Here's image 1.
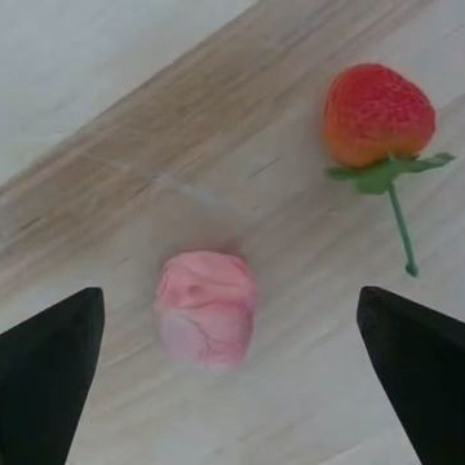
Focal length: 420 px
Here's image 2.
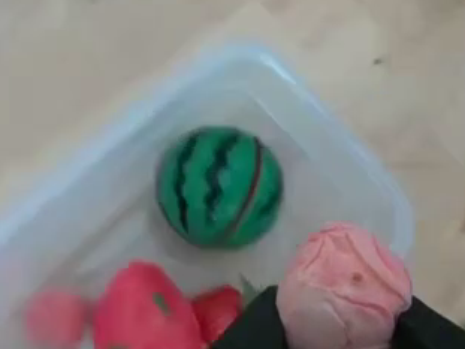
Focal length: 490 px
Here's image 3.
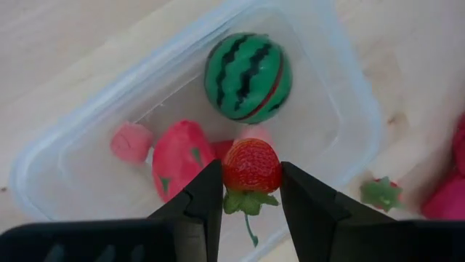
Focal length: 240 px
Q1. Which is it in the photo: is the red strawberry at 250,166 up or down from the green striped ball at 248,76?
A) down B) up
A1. A

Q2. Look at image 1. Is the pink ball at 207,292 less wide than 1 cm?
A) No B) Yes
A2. A

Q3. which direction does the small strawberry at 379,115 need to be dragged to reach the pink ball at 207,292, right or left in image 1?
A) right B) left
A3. B

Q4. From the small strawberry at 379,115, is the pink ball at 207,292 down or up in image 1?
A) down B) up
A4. A

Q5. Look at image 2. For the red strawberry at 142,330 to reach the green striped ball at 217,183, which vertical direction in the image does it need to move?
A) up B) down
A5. A

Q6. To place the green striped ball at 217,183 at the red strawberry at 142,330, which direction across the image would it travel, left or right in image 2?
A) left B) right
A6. A

